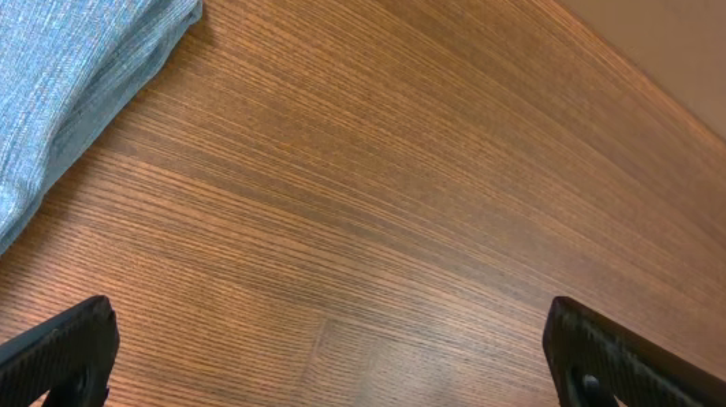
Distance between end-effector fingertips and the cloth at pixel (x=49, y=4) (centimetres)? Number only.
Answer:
15.9
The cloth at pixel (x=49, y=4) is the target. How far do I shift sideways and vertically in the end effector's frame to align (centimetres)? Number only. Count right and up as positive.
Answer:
-10.8, 5.3
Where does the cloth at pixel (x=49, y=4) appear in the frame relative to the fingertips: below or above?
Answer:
above
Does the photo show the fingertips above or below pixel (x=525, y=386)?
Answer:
above
